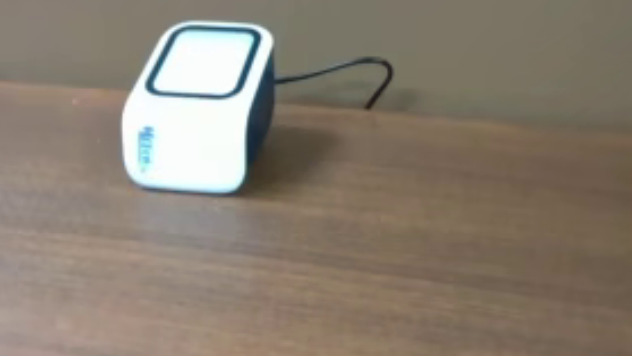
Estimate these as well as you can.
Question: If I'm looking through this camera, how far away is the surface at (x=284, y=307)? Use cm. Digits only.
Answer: 41.8

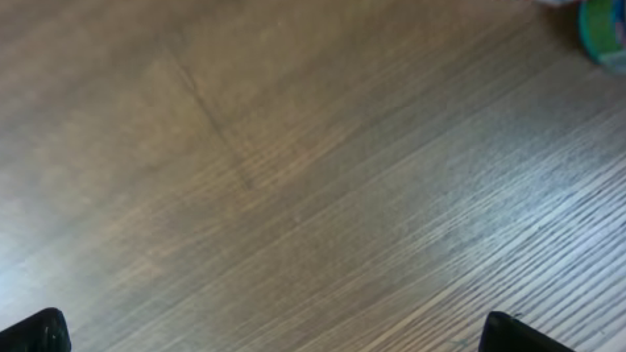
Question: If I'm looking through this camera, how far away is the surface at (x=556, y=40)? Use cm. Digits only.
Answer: 28.4

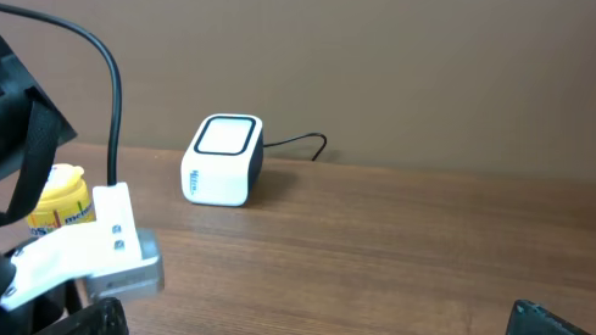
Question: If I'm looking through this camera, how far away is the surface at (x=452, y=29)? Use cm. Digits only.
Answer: 53.8

